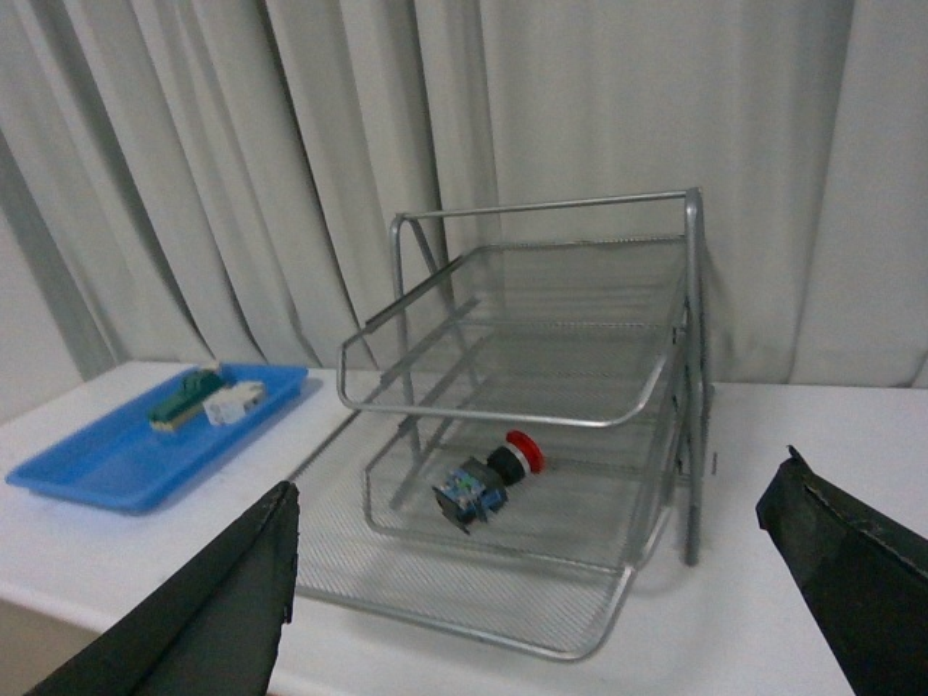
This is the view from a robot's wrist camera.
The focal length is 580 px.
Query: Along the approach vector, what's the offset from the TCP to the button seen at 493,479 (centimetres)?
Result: The button seen at 493,479: 31.2 centimetres.
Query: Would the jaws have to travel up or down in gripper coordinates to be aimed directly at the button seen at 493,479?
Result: It's down in the gripper's frame.
